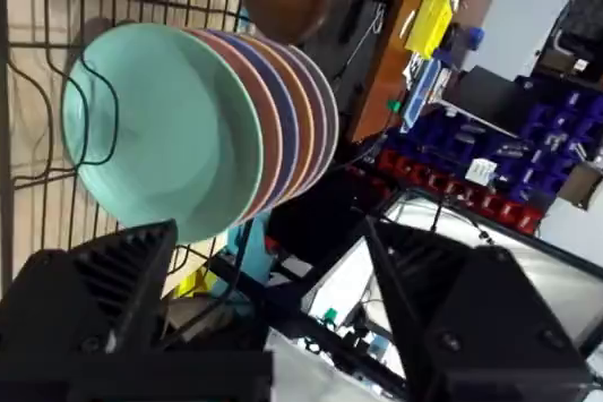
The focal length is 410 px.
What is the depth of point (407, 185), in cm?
286.6
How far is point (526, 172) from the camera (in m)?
4.24
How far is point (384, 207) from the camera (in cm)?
254.1
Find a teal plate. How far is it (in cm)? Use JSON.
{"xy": [179, 173], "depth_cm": 34.1}
